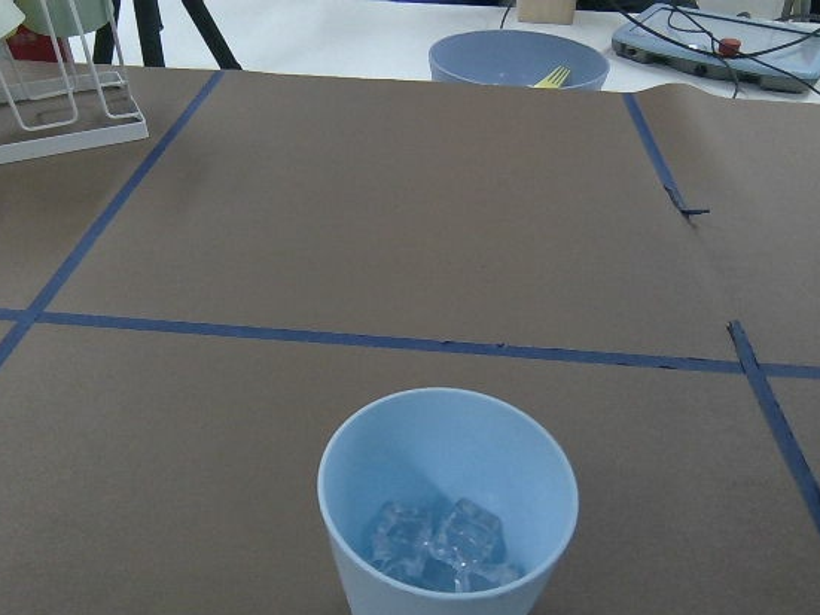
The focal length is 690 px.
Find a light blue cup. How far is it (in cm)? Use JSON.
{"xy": [423, 445], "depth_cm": 24.4}
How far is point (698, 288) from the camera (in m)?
0.428
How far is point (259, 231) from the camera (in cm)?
46.8
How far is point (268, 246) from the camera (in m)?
0.454
